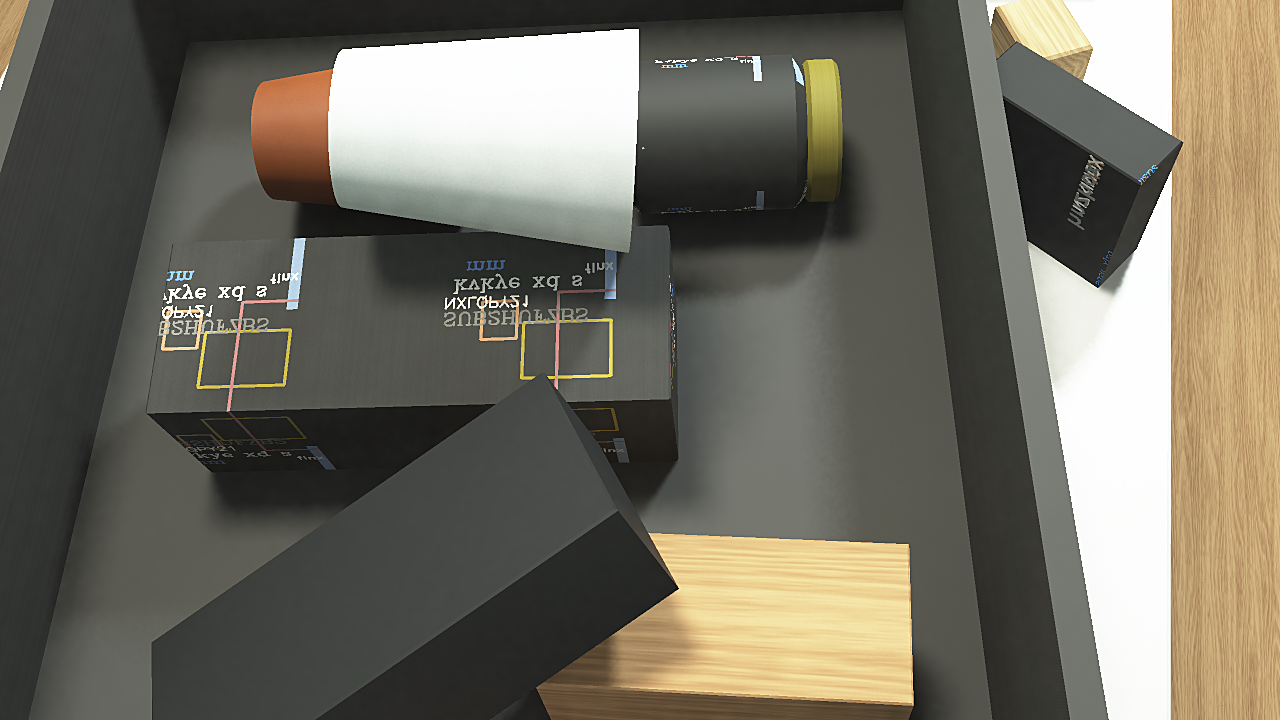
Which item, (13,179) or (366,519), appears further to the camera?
(13,179)

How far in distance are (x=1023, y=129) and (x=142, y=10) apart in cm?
42.4

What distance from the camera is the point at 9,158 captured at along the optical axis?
0.529m

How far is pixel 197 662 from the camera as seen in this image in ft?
1.444

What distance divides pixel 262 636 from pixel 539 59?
0.220 metres

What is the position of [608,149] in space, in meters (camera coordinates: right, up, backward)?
(-0.011, 0.074, -0.470)

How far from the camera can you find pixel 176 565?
0.560m

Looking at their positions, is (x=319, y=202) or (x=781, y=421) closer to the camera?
(x=781, y=421)

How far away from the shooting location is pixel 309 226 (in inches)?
25.40

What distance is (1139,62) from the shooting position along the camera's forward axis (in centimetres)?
66.5

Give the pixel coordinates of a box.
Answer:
(409, 344)

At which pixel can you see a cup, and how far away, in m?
[492,134], 0.472 m

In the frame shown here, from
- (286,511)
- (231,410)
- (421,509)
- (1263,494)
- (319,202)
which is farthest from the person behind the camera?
(1263,494)

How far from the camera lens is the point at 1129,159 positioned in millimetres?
541

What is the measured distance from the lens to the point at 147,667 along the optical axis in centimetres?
53.8

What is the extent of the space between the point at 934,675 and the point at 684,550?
5.04 inches

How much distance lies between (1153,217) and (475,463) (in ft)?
1.167

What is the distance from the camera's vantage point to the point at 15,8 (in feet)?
6.558

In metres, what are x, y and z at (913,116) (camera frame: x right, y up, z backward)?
(0.134, 0.119, -0.654)
